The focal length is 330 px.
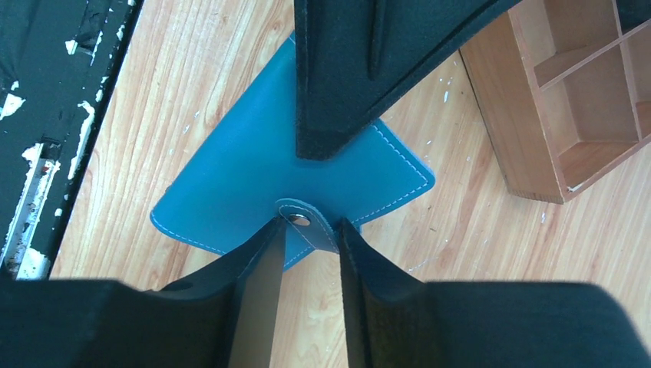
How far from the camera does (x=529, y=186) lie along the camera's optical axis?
0.261 metres

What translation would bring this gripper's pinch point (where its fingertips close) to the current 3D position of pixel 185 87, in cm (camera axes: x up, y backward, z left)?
(7.7, -5.1, 7.8)

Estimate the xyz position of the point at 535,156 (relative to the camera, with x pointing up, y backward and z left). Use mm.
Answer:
(19, -240, -156)

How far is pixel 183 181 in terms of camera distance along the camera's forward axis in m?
0.132

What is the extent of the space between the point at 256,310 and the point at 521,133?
0.774 feet

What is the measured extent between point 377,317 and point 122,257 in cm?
20.3

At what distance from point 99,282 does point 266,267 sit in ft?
0.226

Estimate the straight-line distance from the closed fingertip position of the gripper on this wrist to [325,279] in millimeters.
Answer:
106

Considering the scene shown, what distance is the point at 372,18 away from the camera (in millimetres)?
95

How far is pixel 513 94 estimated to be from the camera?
230 mm

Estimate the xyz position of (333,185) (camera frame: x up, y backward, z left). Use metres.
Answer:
(-0.001, -0.126, -0.004)

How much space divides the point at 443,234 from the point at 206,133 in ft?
0.645

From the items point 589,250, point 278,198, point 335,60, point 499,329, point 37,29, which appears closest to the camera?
point 499,329

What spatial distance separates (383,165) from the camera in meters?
0.120

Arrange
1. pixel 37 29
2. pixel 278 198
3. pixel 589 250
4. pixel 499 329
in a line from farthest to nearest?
pixel 589 250, pixel 37 29, pixel 278 198, pixel 499 329

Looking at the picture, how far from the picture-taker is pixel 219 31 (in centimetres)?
20.2

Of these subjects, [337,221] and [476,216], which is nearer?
[337,221]

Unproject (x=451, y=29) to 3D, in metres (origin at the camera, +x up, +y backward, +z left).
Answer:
(0.044, -0.094, -0.037)

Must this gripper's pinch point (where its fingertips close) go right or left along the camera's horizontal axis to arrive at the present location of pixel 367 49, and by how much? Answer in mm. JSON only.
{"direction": "right", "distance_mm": 19}

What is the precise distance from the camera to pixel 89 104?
186mm

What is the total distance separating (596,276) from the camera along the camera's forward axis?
331 millimetres

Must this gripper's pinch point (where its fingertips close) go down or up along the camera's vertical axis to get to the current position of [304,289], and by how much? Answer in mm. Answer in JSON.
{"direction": "down", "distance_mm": 58}

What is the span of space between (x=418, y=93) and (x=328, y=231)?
158 millimetres

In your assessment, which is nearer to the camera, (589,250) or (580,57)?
(580,57)

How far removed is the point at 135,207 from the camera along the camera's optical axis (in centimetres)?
19.9

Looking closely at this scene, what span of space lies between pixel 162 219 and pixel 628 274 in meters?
0.449

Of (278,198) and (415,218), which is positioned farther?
(415,218)
